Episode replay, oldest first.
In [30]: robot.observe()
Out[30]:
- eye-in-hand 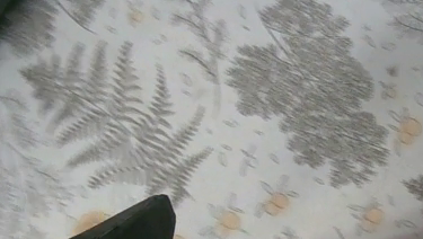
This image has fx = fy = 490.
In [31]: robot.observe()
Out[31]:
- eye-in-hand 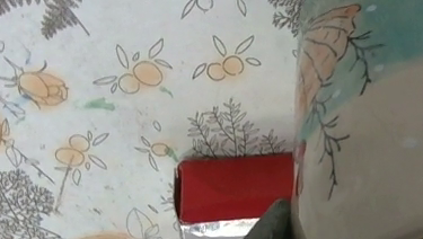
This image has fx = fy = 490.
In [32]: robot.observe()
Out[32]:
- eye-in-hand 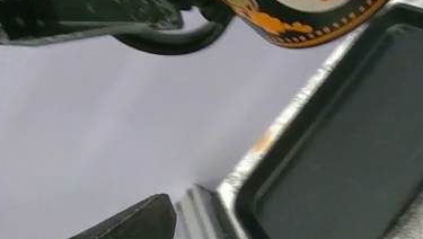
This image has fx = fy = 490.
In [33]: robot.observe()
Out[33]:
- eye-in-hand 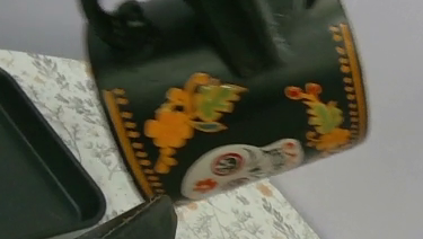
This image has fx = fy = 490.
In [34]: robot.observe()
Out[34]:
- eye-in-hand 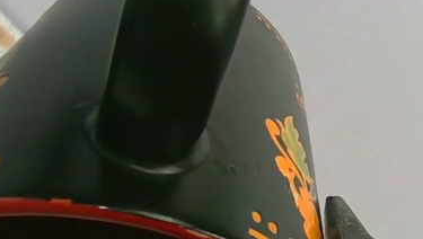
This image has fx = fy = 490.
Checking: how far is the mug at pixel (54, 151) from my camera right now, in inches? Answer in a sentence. The mug at pixel (54, 151) sits about 3.4 inches away.
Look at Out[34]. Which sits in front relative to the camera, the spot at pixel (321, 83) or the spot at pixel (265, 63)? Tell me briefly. Looks like the spot at pixel (265, 63).
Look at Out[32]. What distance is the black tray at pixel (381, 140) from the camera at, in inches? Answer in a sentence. The depth is 20.4 inches.
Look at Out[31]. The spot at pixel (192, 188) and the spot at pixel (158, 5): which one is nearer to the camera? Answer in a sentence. The spot at pixel (158, 5) is closer to the camera.
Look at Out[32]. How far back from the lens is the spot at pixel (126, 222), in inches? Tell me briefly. 4.8 inches.
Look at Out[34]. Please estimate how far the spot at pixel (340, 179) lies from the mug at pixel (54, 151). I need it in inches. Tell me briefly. ~22.4 inches
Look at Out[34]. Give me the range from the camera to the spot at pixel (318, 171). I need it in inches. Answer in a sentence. It's 24.5 inches away.
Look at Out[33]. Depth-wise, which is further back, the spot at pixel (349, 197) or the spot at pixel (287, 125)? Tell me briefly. The spot at pixel (349, 197), by depth.
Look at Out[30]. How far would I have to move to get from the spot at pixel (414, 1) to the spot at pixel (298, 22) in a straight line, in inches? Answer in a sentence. My estimate is 3.0 inches.
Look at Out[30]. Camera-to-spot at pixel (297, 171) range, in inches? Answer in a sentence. The spot at pixel (297, 171) sits about 12.2 inches away.
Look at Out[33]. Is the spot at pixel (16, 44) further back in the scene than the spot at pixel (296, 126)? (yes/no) Yes
